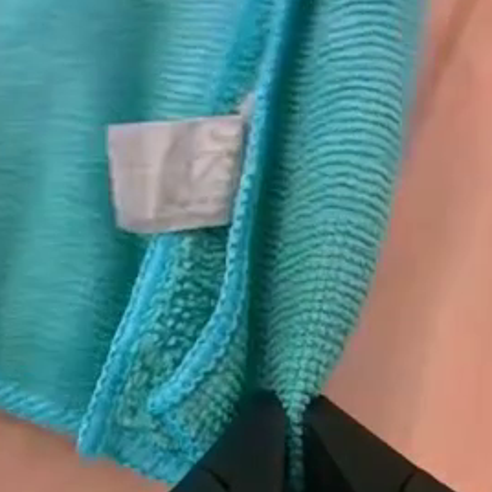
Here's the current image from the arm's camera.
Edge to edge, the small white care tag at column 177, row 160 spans 24 millimeters.
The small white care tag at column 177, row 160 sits 112 millimeters from the camera.
